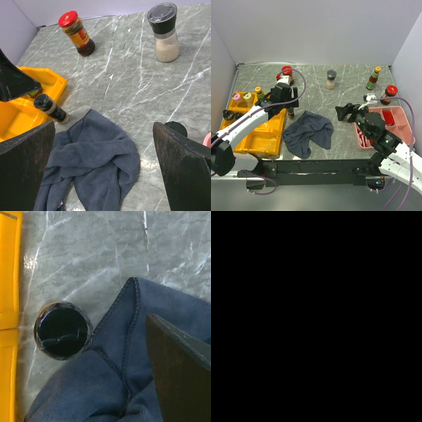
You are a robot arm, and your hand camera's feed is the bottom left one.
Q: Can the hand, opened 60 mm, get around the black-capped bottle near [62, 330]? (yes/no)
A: Yes
